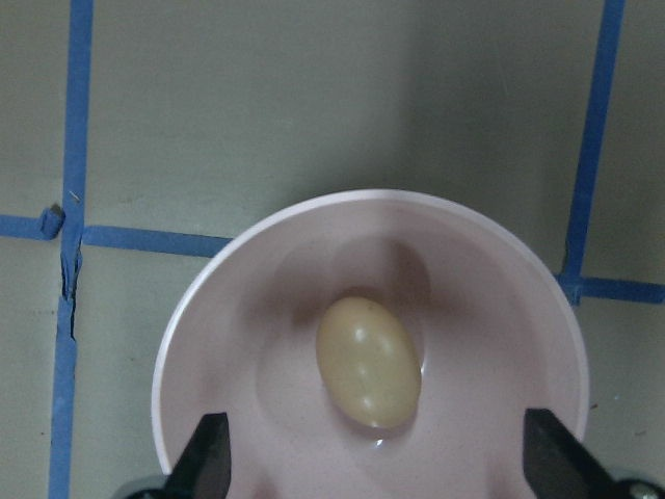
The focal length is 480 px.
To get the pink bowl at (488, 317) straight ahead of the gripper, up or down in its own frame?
Up
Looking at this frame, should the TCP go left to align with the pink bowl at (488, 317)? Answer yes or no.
No
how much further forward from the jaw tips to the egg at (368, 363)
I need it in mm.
35 millimeters
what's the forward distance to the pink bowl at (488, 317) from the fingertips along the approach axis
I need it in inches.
1.7 inches
